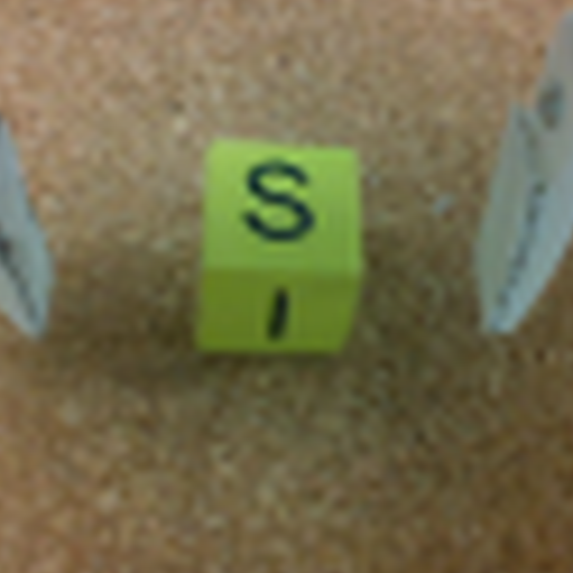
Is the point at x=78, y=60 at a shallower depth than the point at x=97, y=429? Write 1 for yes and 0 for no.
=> 0
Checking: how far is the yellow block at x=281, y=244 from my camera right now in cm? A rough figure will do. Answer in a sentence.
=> The yellow block at x=281, y=244 sits 20 centimetres from the camera.
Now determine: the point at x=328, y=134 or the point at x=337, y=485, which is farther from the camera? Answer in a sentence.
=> Of the point at x=328, y=134 and the point at x=337, y=485, the one with the larger depth is the point at x=328, y=134.
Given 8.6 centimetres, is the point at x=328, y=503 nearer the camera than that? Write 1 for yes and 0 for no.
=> 0
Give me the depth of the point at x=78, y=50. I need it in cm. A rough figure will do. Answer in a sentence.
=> Relative to the camera, the point at x=78, y=50 sits at a depth of 27 centimetres.
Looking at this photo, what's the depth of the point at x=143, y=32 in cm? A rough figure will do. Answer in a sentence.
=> The range from the camera to the point at x=143, y=32 is 28 centimetres.
